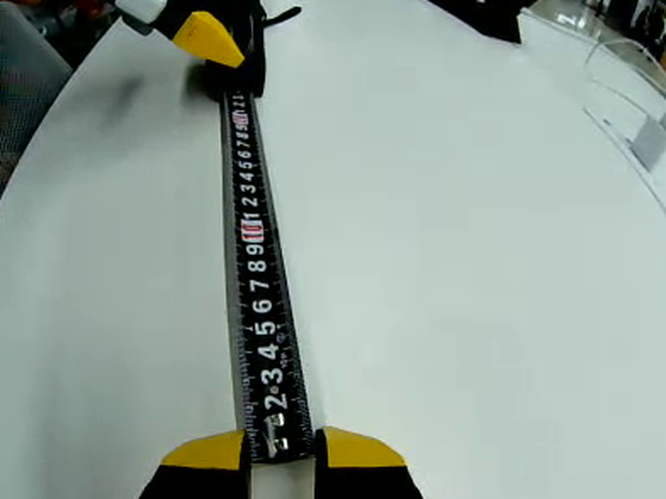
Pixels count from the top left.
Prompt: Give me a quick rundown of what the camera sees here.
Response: A black measuring tape with white numbers runs across a white tabletop, with its near end at a pair of yellow-and-black gripper fingers. At the far end there's a dark tape housing with another yellow-tipped tool next to it. Some dark clutter is visible past the table edges.

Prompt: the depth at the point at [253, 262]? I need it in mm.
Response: Roughly 155 millimetres

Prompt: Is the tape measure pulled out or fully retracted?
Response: It's pulled out, with the strip extended across the table.

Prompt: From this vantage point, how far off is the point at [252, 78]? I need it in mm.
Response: Roughly 237 millimetres

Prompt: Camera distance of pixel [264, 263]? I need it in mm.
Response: Roughly 156 millimetres

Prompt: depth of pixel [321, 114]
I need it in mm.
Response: Roughly 246 millimetres

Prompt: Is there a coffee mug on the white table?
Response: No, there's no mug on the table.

